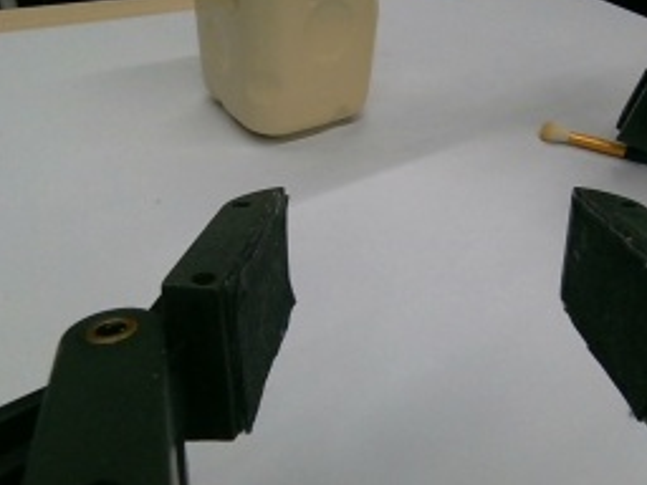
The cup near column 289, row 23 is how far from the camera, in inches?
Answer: 10.6
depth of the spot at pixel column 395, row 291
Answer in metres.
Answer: 0.233
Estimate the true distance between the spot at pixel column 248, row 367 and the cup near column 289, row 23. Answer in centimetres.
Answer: 22.3
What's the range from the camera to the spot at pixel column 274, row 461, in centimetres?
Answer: 17.8
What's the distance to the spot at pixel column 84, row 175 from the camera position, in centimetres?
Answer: 28.6
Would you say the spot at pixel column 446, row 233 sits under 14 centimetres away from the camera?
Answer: Nope
